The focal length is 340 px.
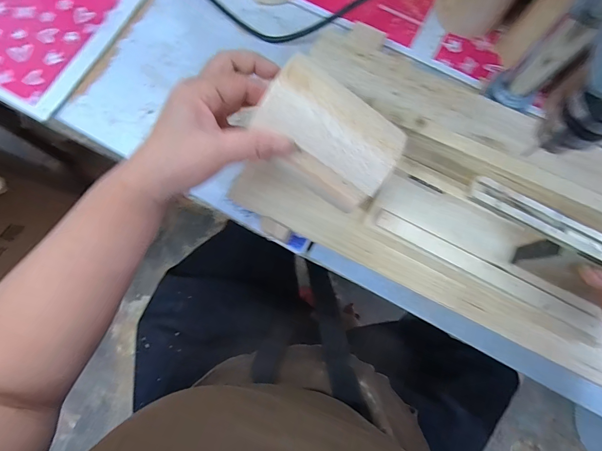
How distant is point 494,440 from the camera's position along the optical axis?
918 millimetres

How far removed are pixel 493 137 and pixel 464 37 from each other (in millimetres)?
147

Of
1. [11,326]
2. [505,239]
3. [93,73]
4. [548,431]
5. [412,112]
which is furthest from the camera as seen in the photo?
[548,431]

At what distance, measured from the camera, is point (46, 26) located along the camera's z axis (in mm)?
400

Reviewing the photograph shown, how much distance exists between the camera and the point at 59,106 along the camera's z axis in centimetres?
37.7

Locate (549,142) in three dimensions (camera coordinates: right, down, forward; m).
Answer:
(0.148, -0.050, 0.199)

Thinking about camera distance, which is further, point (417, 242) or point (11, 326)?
point (417, 242)

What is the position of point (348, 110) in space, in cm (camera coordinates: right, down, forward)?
(3.3, -8.0, 23.3)

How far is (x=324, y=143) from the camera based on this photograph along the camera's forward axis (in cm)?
23.0

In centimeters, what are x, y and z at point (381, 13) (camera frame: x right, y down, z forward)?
(9.5, -24.9, 39.7)

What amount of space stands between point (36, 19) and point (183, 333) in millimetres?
410

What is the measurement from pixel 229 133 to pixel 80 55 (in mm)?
295

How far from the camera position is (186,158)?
0.22 m

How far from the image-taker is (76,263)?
0.22 m

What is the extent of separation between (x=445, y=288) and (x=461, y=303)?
20mm

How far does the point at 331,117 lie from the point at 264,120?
45 millimetres

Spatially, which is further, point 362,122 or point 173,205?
point 173,205

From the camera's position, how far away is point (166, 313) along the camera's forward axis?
445mm

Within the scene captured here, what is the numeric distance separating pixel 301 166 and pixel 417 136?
140 millimetres

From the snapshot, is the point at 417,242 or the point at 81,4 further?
the point at 81,4

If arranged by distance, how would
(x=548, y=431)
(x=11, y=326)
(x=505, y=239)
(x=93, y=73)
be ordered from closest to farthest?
(x=11, y=326) < (x=505, y=239) < (x=93, y=73) < (x=548, y=431)

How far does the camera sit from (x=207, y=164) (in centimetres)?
22.2

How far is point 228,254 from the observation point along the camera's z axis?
0.48m
